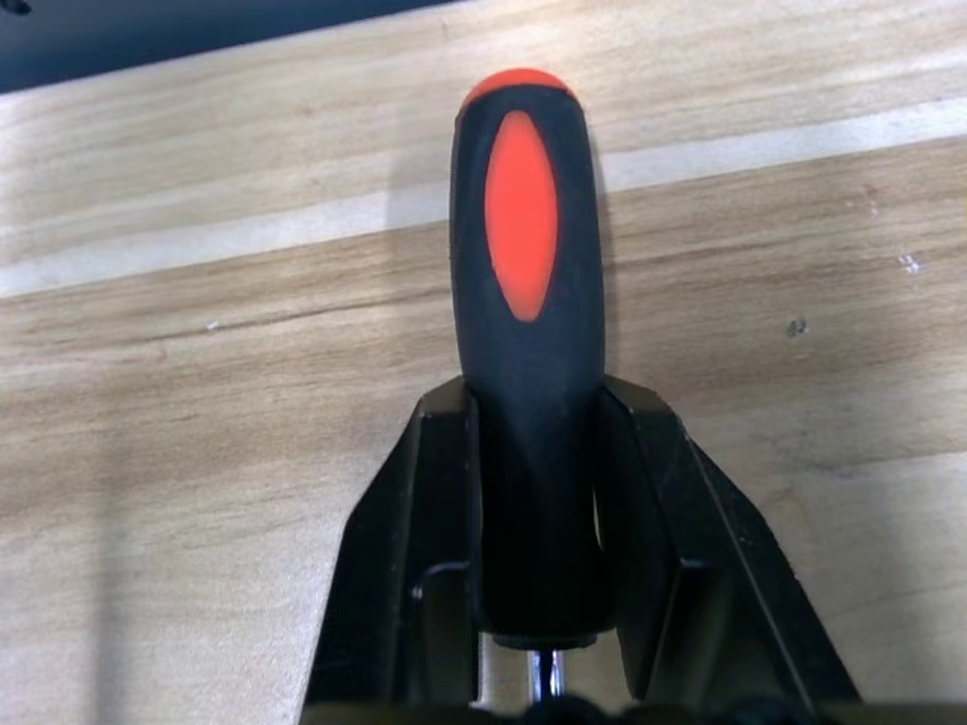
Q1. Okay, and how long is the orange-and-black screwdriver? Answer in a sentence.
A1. I'd put the orange-and-black screwdriver at 9 centimeters.

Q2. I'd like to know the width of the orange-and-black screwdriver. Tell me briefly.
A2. 2 centimeters or so.

